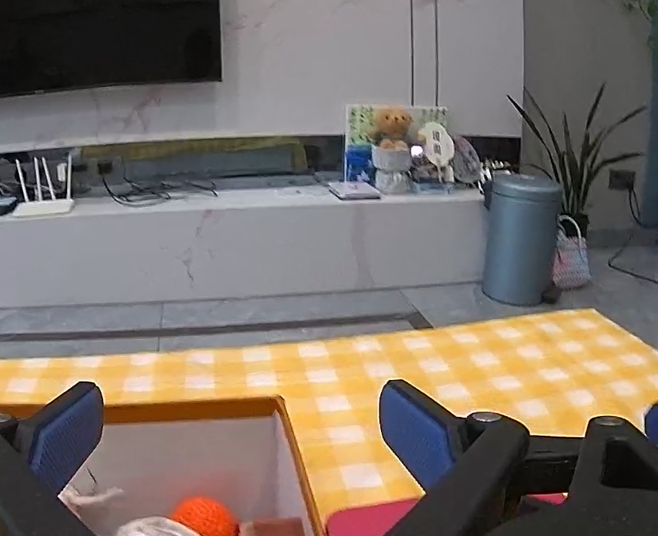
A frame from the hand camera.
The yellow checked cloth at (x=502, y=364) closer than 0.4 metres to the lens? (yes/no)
no
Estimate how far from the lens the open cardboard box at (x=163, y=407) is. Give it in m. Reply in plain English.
From where the picture was taken, the open cardboard box at (x=163, y=407) is about 0.314 metres away.
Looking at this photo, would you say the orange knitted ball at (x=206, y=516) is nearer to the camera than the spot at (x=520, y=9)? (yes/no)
yes
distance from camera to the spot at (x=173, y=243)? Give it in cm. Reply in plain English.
The estimated depth of the spot at (x=173, y=243) from the camera is 170.4 centimetres.
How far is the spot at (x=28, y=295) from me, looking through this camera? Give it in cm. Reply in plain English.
The depth of the spot at (x=28, y=295) is 163.3 centimetres.
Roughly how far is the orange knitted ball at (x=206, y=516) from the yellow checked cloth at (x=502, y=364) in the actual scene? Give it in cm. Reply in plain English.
From the orange knitted ball at (x=206, y=516) to the yellow checked cloth at (x=502, y=364) it is 39.4 centimetres.
